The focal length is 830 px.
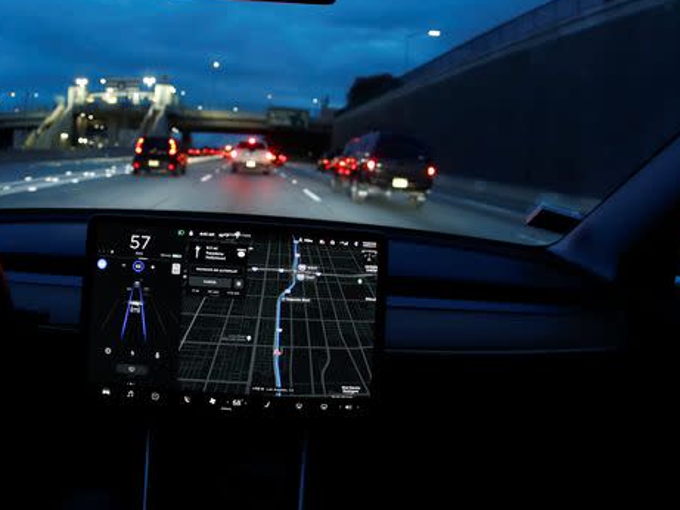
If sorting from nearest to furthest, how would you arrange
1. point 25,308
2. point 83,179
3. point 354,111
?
point 25,308, point 83,179, point 354,111

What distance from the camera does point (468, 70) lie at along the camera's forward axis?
4326 cm

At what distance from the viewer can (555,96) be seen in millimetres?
31314

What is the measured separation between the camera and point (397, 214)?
18.0 m

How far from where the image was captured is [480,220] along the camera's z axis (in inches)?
696

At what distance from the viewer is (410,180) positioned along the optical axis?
2227 centimetres

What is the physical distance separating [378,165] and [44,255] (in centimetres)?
1909

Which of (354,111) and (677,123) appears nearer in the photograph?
(677,123)

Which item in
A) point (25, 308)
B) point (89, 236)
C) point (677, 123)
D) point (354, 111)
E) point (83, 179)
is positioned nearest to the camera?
point (89, 236)

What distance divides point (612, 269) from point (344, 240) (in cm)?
163

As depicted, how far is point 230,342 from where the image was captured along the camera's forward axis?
122 inches

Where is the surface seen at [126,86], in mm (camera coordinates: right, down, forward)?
(-6937, -5483, 26268)

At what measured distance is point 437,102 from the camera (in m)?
48.9

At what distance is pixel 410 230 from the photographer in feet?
15.6

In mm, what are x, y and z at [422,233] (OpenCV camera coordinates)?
(462, -122, 4783)

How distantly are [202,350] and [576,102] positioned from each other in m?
28.0

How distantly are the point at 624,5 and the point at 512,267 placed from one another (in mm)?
24018

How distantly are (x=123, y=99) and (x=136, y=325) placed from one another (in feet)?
199

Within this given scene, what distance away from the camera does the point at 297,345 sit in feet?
10.3

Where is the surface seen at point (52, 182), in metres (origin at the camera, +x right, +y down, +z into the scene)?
(-7.62, -1.93, 21.35)

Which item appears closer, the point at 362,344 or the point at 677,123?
the point at 362,344

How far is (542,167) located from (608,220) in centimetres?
2852

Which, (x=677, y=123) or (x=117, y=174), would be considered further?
(x=117, y=174)
